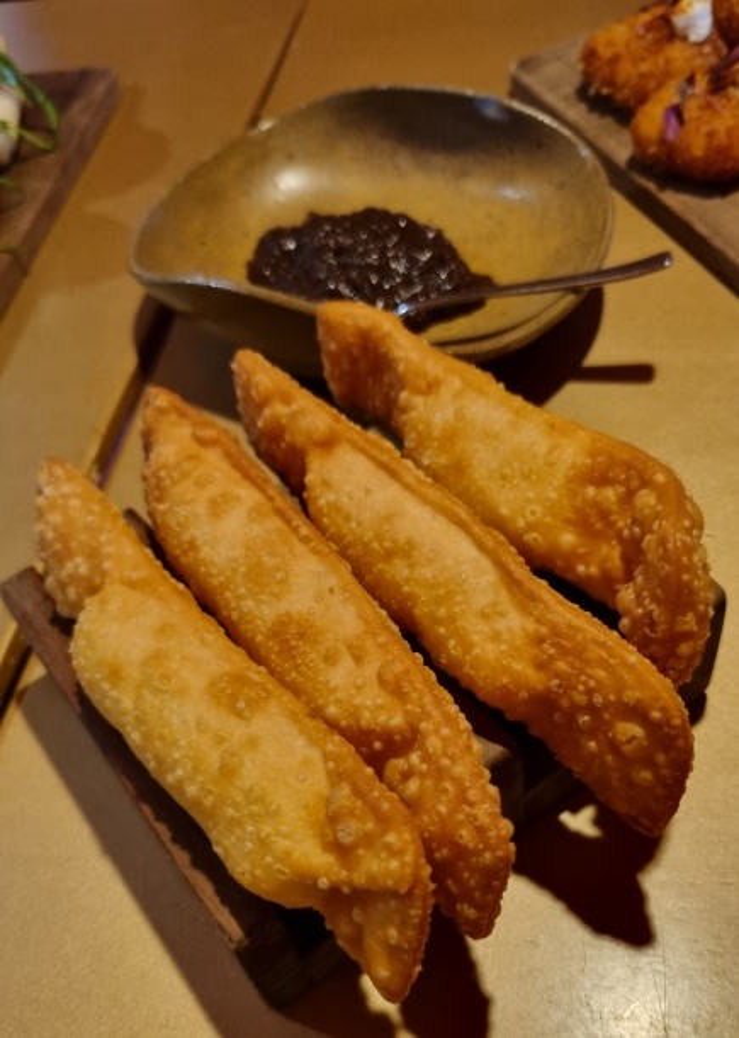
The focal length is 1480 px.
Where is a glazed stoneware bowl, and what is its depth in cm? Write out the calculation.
Position in the image: (393, 169)
Edges: (135, 240), (607, 186)
Size in pixels = √((607 - 135)² + (240 - 186)²) = 475 px
Real size ≈ 13.5 cm
Depth = focal length × real size / size in pixels = 1480 × 13.5 / 475 = 42.1 cm
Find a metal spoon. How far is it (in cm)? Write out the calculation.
Position in the image: (542, 286)
Edges: (396, 310), (671, 262)
Size in pixels = √((671 - 396)² + (310 - 262)²) = 279 px
Real size ≈ 7.0 cm
Depth = focal length × real size / size in pixels = 1480 × 7.0 / 279 = 37.1 cm
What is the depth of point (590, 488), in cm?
30.0
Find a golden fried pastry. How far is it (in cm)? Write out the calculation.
Position in the image: (327, 644)
Edges: (148, 394), (505, 884)
Size in pixels = √((505 - 148)² + (884 - 394)²) = 606 px
Real size ≈ 11.9 cm
Depth = focal length × real size / size in pixels = 1480 × 11.9 / 606 = 29.1 cm
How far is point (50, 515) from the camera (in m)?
0.316
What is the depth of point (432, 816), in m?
0.271
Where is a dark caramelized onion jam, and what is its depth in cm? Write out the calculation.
Position in the image: (364, 262)
Edges: (255, 252), (491, 279)
Size in pixels = √((491 - 255)² + (279 - 252)²) = 238 px
Real size ≈ 6.3 cm
Depth = focal length × real size / size in pixels = 1480 × 6.3 / 238 = 39.2 cm
